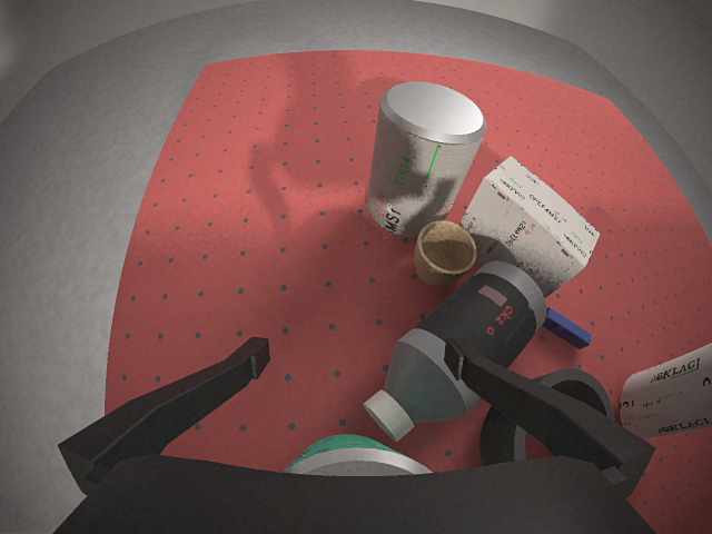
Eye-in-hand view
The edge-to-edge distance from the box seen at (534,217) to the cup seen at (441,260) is 0.011m.
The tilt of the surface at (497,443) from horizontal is 90°.
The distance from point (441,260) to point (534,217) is 0.087m.
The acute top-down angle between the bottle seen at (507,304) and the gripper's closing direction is 39°.
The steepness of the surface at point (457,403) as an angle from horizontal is 51°.
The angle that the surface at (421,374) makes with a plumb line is 50°.
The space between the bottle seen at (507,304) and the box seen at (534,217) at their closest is 0.024m.
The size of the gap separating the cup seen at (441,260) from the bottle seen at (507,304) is 0.005m.
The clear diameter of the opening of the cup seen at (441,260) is 0.040m.
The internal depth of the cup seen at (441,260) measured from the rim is 0.032m.
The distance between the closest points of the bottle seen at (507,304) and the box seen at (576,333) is 0.028m.
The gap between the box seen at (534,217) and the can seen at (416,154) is 0.013m.
